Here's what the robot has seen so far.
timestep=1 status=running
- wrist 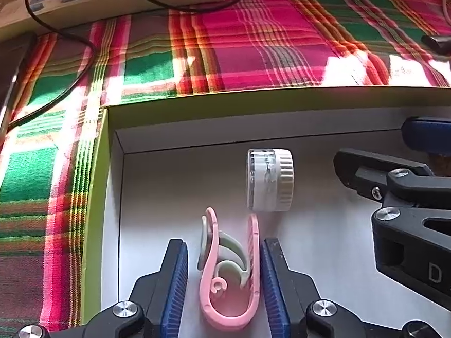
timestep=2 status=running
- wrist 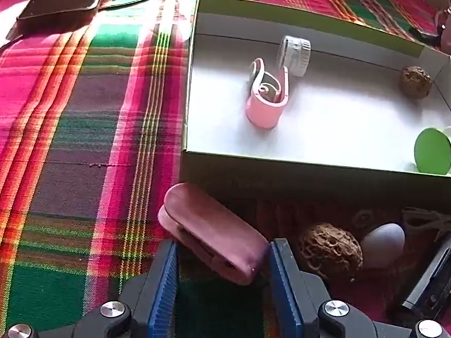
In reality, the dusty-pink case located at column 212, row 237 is 23 millimetres wide.
